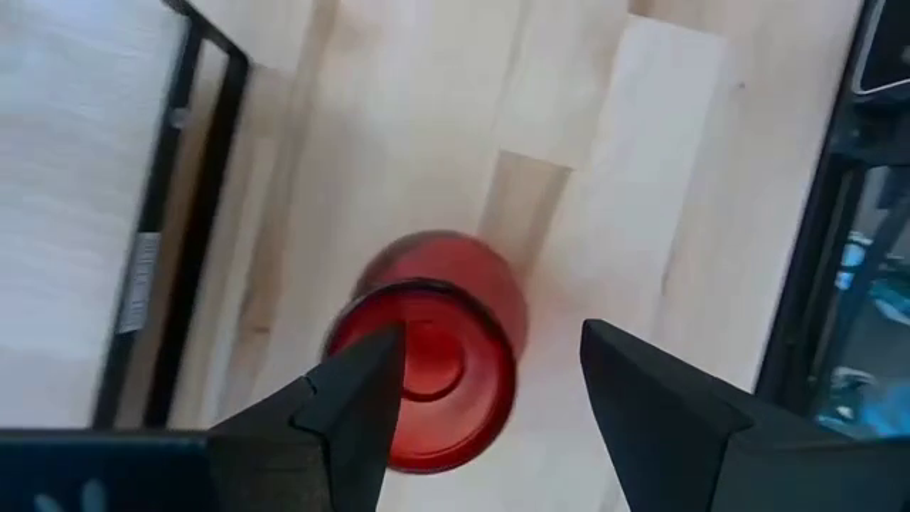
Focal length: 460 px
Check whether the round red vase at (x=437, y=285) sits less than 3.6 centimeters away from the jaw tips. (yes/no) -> yes
